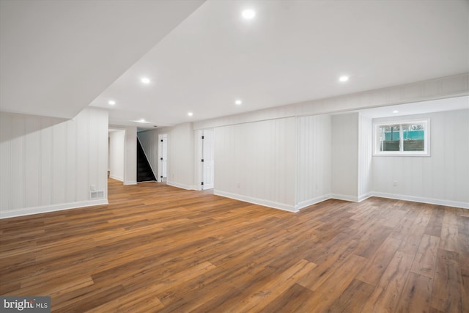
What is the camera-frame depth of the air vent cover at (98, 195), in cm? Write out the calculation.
Edges: (90, 195), (104, 195)
Physical span across the view ≈ 35.8 cm
Span in the image = 104 - 90 = 14 px
Focal length ≈ 200 px
Distance = focal length · physical span / span in the image = 200 · 35.8 / 14 = 511.4 cm
